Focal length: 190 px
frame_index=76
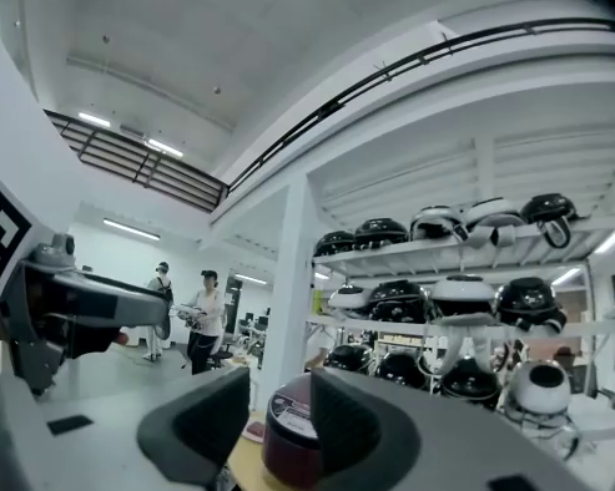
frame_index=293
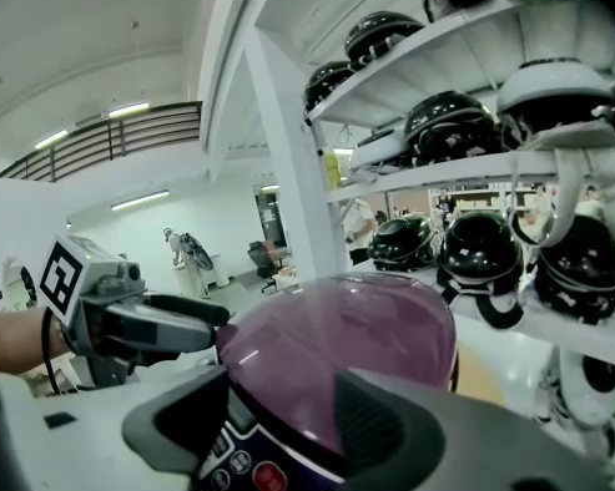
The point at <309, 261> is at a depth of 1.04 m.
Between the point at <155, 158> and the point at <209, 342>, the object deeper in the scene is the point at <155, 158>.
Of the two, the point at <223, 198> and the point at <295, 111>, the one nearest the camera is the point at <295, 111>.
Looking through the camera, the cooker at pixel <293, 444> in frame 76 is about 0.23 m away.
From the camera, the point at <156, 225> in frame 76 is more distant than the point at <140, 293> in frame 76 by 3.03 m.
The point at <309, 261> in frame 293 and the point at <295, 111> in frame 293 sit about 0.82 m from each other.
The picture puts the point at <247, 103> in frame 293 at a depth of 1.68 m.
